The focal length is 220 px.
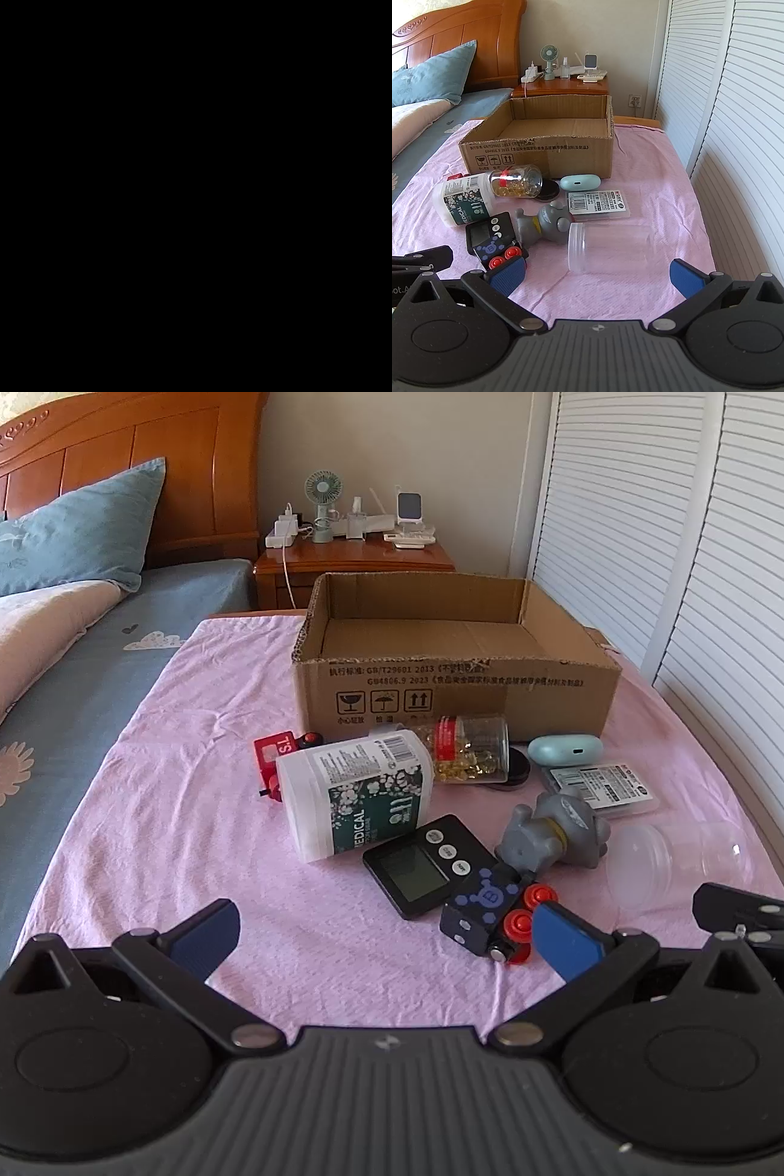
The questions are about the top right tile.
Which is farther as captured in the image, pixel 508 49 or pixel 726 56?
pixel 508 49

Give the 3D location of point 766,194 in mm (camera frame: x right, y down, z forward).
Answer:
(358, -9, 346)

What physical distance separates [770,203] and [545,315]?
0.44 meters

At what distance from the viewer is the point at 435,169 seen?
396 millimetres

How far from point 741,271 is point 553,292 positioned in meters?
0.44

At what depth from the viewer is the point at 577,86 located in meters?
1.00

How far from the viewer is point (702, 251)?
0.838 ft

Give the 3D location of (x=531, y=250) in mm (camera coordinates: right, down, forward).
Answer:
(-70, 66, 262)

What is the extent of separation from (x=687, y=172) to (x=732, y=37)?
50.5 centimetres

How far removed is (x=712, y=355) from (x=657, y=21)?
146.7cm

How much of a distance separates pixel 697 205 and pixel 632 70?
1203 millimetres

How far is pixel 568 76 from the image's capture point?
112.1 centimetres

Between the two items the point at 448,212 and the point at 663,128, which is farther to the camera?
the point at 663,128

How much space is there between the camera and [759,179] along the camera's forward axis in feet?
1.21

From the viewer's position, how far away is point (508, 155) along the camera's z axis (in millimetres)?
328

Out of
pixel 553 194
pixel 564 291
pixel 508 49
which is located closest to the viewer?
pixel 564 291

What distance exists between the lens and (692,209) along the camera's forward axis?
0.31 metres

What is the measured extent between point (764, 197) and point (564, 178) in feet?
1.29

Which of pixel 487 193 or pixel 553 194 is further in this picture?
pixel 553 194

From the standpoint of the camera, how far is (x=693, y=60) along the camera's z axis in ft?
2.34

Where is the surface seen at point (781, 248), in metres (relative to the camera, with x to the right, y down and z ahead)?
(0.354, 0.092, 0.290)

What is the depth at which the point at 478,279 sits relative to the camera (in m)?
0.08

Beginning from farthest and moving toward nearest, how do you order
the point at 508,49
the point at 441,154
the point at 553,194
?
1. the point at 508,49
2. the point at 441,154
3. the point at 553,194
